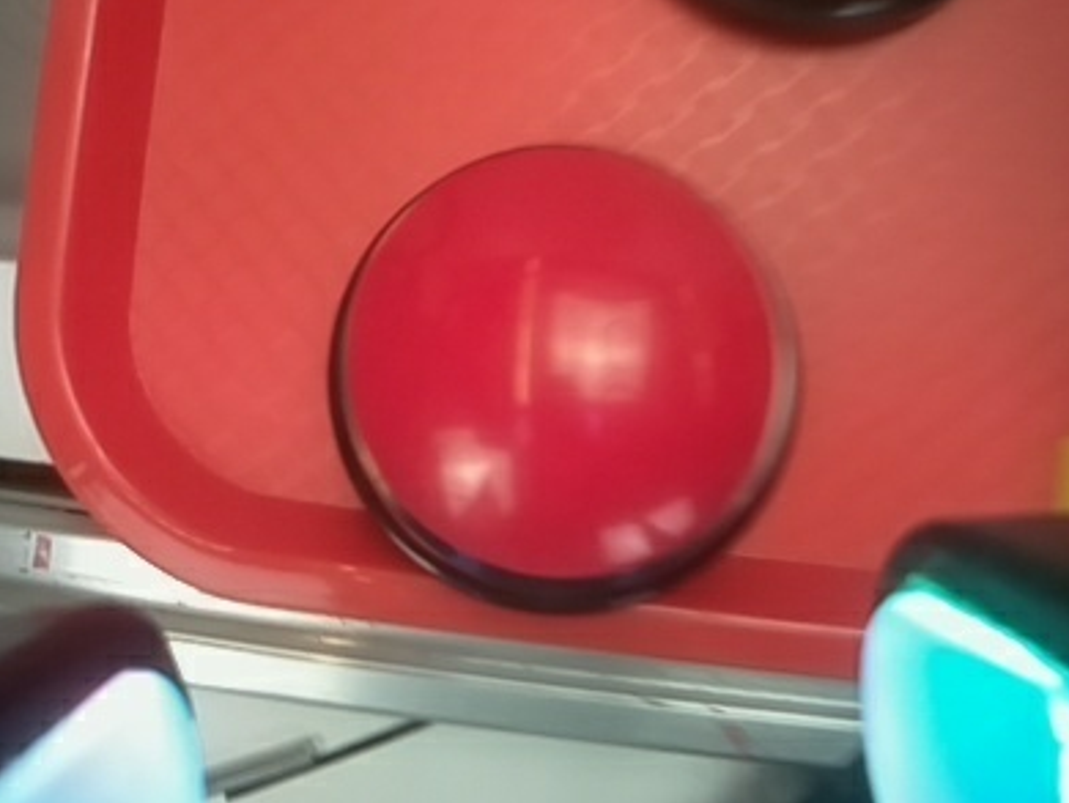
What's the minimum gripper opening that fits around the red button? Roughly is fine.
7 centimetres
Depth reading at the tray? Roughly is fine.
18 centimetres
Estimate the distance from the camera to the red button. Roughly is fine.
14 centimetres
